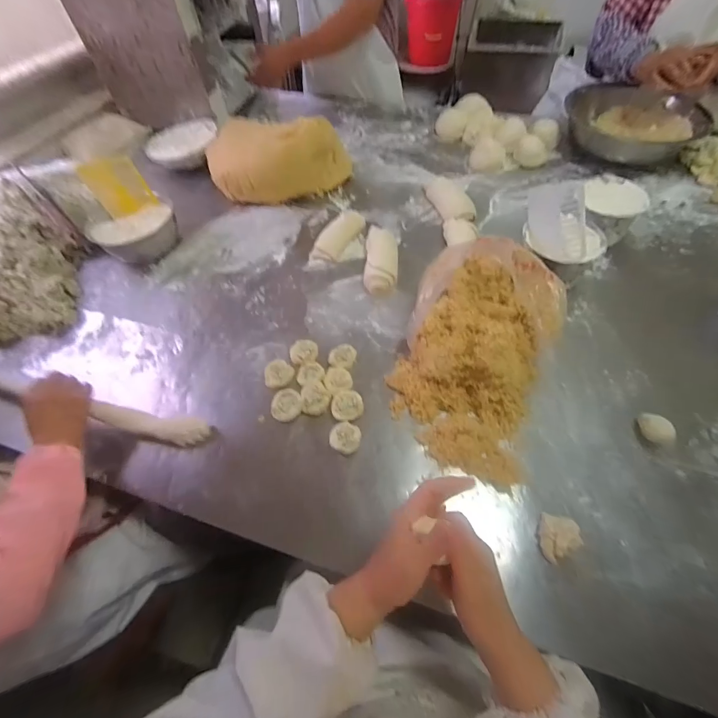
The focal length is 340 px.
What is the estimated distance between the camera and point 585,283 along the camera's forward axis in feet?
2.348

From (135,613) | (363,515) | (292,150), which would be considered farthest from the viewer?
(292,150)

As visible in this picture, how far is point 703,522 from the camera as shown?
47.1cm

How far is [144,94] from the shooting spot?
3.481ft

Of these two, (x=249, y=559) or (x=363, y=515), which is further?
(x=249, y=559)

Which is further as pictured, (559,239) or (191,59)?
(191,59)

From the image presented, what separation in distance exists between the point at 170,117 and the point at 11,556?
1253mm

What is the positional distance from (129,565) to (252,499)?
0.284 meters

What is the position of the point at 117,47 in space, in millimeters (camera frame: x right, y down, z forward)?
(-674, -869, 961)

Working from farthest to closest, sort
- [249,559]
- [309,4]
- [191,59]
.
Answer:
[309,4], [191,59], [249,559]

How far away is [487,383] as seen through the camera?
0.546 metres

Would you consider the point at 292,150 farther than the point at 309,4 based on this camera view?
No

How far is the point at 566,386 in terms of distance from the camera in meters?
0.594

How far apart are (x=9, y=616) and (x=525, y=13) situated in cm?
297.7

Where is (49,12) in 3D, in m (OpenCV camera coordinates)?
(-0.943, -1.057, 1.050)

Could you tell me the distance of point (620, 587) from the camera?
0.434 meters

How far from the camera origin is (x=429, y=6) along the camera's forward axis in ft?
6.028

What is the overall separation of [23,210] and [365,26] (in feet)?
3.411

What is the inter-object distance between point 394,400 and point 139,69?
4.013 feet

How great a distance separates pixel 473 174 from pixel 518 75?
149.1 centimetres

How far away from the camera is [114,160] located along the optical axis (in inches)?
29.50

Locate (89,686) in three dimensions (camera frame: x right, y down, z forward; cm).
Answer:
(-42.9, 52.1, 54.8)

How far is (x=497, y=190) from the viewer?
2.992 feet
